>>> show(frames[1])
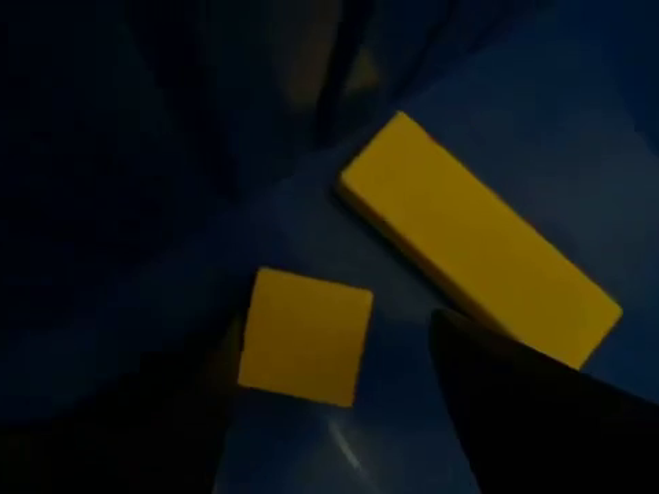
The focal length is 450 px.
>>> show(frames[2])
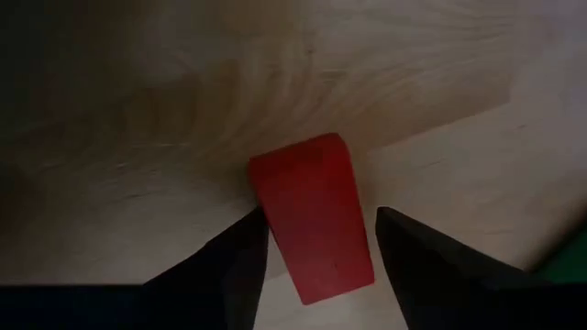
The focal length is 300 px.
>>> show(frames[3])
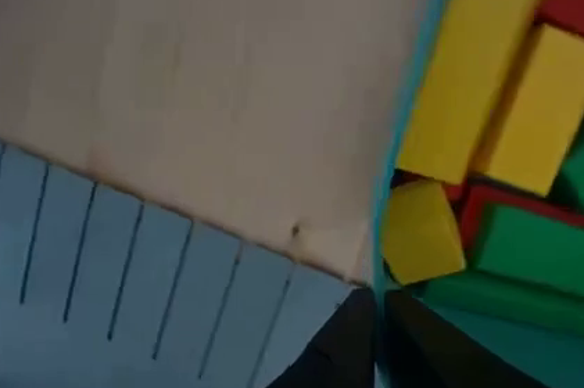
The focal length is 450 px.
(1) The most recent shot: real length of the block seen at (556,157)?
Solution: It's 6.6 cm long.
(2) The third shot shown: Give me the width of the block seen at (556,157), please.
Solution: That'd be about 3.6 cm.
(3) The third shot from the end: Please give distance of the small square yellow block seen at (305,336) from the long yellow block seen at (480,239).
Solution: About 5.8 cm.
